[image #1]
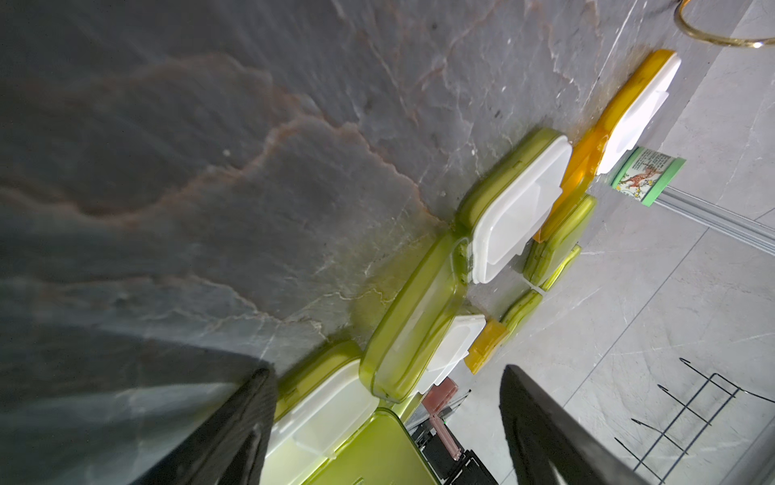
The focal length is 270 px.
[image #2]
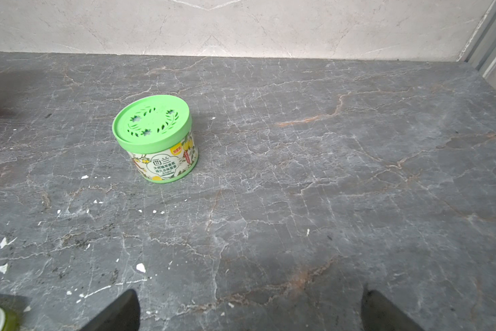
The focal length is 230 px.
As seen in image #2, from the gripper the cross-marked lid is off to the left.
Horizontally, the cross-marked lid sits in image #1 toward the right.
